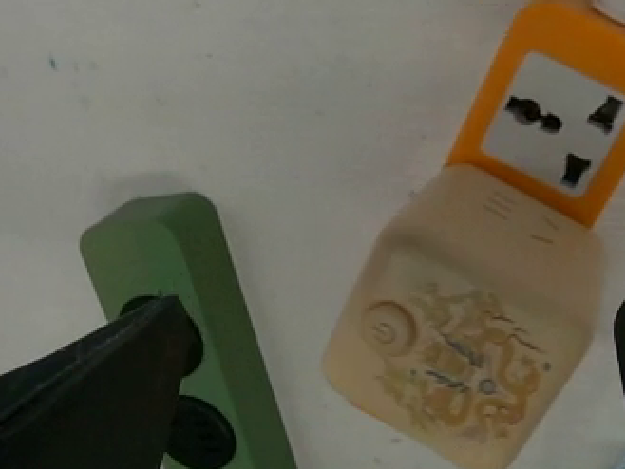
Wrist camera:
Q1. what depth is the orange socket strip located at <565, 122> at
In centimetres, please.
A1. about 20.5 cm

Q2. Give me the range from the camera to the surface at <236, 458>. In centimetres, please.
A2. about 31.0 cm

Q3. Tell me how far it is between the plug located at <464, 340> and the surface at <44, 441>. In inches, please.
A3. about 4.1 in

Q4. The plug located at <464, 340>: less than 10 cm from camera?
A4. nope

